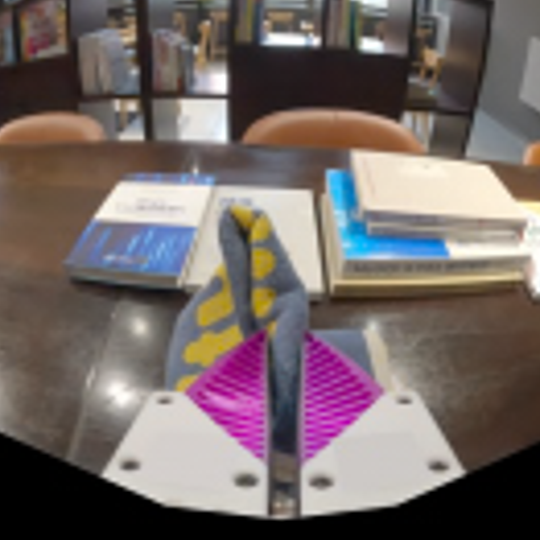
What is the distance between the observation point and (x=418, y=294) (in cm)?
39.8

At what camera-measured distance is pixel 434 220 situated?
15.15 inches

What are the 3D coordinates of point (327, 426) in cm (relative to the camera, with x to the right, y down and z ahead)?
(1.5, 4.4, 9.3)

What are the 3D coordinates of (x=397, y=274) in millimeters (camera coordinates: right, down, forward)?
(142, 9, 389)

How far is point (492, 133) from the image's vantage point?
3.03m

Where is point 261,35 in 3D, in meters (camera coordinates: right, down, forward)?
(-0.040, -0.931, 1.226)

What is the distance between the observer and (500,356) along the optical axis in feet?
1.08

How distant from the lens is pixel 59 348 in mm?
328

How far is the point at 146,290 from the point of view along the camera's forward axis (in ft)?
1.31

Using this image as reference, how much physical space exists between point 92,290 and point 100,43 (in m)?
1.41

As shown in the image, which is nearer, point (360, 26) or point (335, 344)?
point (335, 344)

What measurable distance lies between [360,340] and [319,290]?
0.07 metres

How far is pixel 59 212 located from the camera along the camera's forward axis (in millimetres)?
504

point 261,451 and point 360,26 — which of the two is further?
point 360,26

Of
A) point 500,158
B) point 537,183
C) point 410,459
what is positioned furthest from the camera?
point 500,158

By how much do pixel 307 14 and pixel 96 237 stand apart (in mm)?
4948

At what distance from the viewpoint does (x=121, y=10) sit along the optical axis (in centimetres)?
401.8

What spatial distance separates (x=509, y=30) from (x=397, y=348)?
4173 mm

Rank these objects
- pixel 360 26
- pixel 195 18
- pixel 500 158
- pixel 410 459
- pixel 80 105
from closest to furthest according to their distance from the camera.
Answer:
pixel 410 459 < pixel 360 26 < pixel 80 105 < pixel 500 158 < pixel 195 18

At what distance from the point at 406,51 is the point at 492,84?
3061 mm

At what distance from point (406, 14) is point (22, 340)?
1624 millimetres

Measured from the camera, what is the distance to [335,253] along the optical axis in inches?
16.07

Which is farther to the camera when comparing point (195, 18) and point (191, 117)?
point (195, 18)
